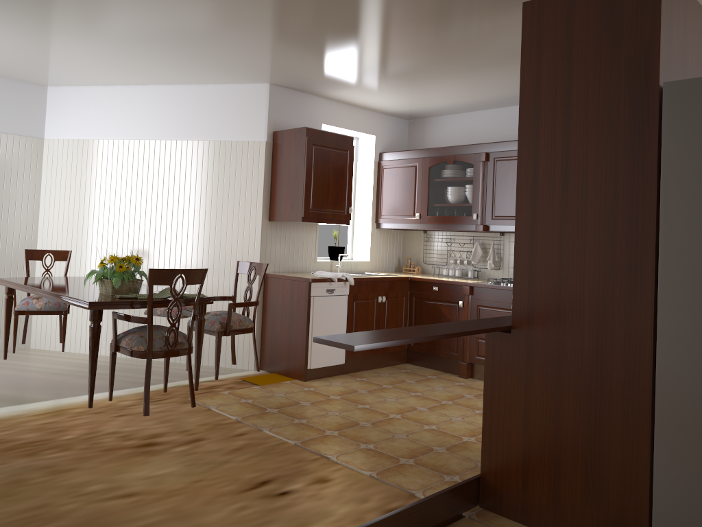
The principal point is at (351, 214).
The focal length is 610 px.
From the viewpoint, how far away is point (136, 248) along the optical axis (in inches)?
213

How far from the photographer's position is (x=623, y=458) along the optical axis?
2213 mm

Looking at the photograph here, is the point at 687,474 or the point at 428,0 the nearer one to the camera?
the point at 687,474

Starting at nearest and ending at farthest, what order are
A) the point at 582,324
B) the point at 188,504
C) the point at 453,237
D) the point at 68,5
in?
the point at 582,324 < the point at 188,504 < the point at 68,5 < the point at 453,237

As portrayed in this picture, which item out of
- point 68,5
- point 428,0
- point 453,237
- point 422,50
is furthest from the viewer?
point 453,237

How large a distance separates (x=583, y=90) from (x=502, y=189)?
9.18ft

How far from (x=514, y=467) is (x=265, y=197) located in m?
3.26

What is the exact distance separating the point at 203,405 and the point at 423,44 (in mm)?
2795

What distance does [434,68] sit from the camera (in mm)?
4570

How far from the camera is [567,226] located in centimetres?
242

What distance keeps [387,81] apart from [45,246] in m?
3.49

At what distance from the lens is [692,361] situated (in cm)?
208

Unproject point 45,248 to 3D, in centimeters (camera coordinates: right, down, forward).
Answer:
(-283, 31, 562)

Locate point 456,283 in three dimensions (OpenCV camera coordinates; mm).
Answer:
(911, 589, 5244)

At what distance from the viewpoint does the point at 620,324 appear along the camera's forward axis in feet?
7.38

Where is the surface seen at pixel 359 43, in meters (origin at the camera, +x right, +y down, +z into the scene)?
(0.06, -1.15, 4.06)

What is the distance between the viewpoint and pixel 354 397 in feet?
14.3

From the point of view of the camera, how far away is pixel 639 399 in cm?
219

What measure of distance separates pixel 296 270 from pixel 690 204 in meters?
3.77

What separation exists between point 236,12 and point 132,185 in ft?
8.07

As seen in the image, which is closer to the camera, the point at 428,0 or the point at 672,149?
the point at 672,149

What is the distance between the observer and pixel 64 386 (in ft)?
14.2

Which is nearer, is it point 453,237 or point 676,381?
point 676,381
